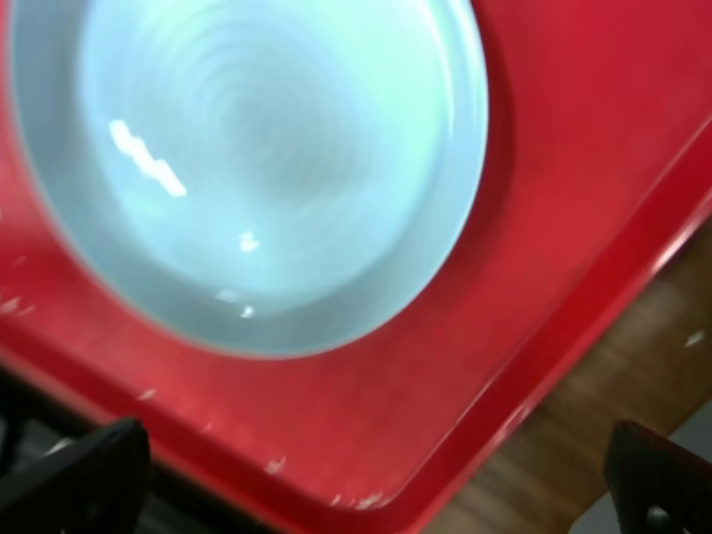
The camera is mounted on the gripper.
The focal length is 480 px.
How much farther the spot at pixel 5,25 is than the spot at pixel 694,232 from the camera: 4 centimetres.
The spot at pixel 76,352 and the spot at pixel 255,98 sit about 18 centimetres from each other.
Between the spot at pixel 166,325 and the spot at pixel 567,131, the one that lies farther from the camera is the spot at pixel 166,325.
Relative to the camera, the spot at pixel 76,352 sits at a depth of 27 centimetres.
